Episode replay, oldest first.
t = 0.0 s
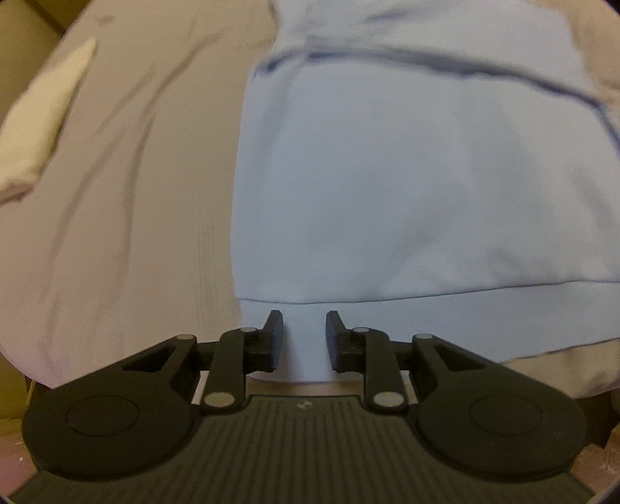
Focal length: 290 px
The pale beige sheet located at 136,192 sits 239 mm from the camera.
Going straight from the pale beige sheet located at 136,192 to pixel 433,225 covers 258 mm.
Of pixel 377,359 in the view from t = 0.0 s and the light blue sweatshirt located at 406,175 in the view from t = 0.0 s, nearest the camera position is pixel 377,359 in the view from t = 0.0 s.
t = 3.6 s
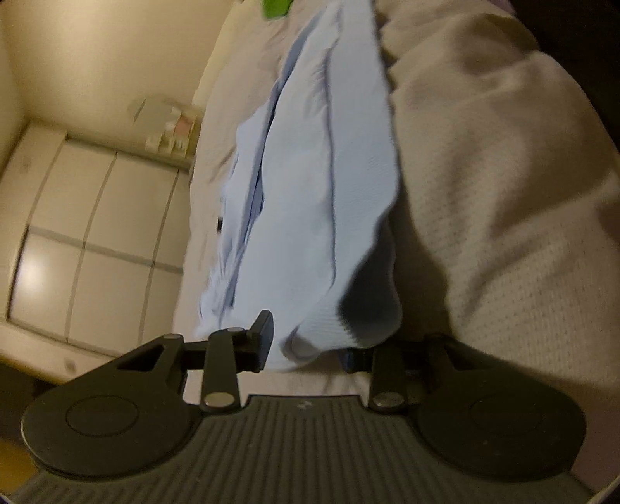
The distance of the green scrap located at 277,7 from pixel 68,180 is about 2374 mm.
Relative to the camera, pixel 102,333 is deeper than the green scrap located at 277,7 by 1129 mm.
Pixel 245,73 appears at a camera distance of 641 mm.
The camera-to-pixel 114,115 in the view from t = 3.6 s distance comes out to 1819 mm.
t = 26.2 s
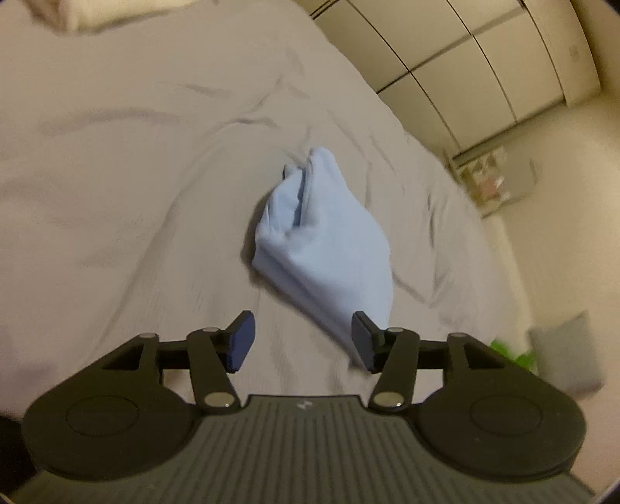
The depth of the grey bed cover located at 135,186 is 202 mm.
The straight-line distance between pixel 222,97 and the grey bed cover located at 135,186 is 201 mm.
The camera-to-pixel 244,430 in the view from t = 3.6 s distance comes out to 51 mm.
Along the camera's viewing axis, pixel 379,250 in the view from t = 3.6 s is 101 mm out.
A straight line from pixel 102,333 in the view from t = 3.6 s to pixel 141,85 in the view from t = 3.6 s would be 1905 mm long.
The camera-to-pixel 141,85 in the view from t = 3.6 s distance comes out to 1599 mm.
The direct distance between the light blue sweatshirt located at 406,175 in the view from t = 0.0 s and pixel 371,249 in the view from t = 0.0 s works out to 57 mm.
